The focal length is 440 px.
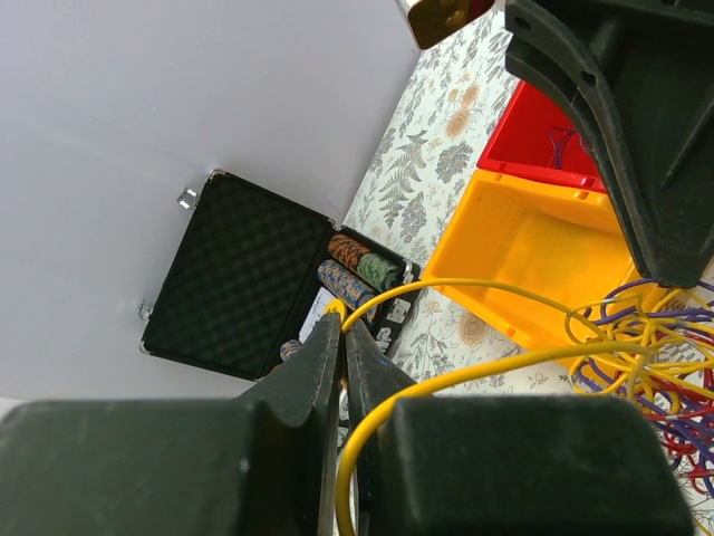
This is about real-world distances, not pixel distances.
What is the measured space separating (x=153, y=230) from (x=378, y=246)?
1.085 ft

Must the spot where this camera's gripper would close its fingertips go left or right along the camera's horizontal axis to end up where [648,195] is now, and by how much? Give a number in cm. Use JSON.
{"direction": "right", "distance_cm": 10.6}

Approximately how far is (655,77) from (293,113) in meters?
0.586

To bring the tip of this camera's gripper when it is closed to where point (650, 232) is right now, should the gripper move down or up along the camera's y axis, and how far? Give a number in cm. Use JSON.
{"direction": "up", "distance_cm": 3.2}

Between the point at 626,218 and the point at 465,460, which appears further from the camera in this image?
the point at 626,218

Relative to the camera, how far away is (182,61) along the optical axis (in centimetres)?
58.8

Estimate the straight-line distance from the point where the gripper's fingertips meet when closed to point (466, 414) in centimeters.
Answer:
11.6

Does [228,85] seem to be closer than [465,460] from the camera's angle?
No

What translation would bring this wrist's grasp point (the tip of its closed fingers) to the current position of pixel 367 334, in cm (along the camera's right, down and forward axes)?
(0.7, -0.1, -3.0)

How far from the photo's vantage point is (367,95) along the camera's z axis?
2.351 ft

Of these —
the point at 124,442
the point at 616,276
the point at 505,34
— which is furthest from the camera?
the point at 505,34

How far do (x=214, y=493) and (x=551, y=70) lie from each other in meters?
0.206

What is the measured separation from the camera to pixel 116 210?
2.003ft

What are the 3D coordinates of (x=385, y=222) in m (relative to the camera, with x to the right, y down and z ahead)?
(0.056, -0.074, 0.657)

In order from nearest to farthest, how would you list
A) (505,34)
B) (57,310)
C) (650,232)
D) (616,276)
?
(650,232) → (616,276) → (505,34) → (57,310)

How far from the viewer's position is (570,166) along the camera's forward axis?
1.359ft

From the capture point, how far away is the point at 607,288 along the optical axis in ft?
1.164

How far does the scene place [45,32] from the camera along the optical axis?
518 mm

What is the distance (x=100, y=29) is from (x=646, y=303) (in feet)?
2.148

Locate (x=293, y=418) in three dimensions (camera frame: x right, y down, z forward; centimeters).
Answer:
(-0.8, 2.1, 6.4)

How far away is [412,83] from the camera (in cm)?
72.2

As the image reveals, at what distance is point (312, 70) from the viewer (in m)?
0.667

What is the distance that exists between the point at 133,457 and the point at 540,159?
0.459 metres

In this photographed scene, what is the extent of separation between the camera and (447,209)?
551mm

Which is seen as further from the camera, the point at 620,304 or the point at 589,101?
the point at 620,304

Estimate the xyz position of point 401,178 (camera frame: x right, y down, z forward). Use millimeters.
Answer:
(80, -142, 661)

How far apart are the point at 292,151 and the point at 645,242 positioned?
59.9 centimetres
